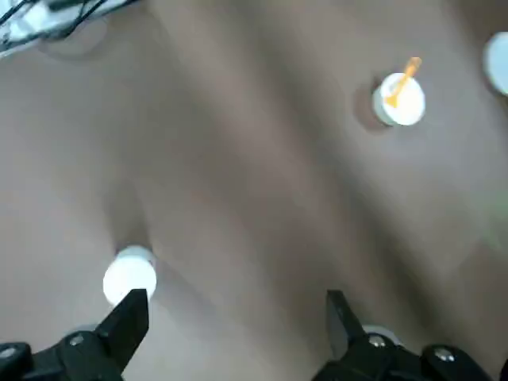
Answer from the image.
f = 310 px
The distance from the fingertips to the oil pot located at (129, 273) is 27.8cm.
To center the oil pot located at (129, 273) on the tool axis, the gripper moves 15.3cm to the left and 7.7cm down.
